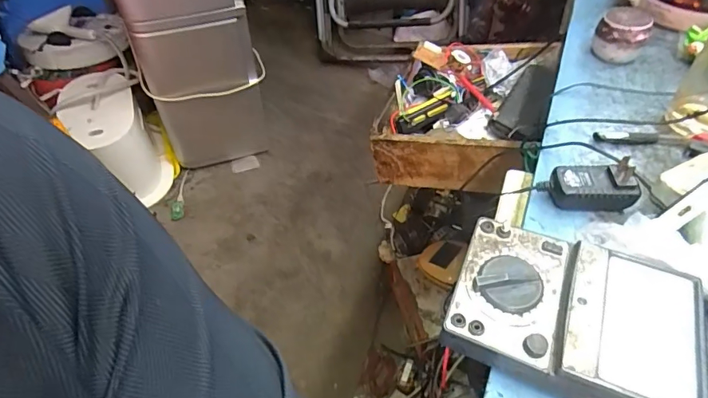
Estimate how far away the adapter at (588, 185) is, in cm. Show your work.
Opposite edges: (535, 188), (636, 177)
Real size ≈ 9.4 cm
Apparent size = √((636 − 535)² + (188 − 177)²) = 102 px
Focal length ≈ 460 px
Distance from the camera = focal length × real size ÷ apparent size = 460 × 9.4 ÷ 102 = 42.4 cm
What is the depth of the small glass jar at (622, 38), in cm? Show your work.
Opposite edges: (593, 34), (650, 34)
Real size ≈ 7.4 cm
Apparent size = 650 − 593 = 57 px
Distance from the camera = focal length × real size ÷ apparent size = 460 × 7.4 ÷ 57 = 59.7 cm
